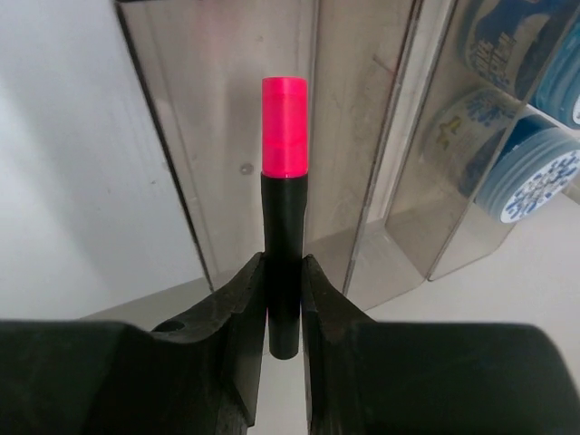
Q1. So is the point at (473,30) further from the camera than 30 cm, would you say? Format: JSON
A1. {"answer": false}

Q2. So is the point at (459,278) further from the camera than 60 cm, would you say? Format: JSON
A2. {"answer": false}

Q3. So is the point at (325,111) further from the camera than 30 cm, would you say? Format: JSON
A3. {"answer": false}

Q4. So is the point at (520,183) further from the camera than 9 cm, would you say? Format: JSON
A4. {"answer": true}

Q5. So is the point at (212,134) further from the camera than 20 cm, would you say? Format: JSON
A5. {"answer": false}

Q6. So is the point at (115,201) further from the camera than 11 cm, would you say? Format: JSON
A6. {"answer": true}

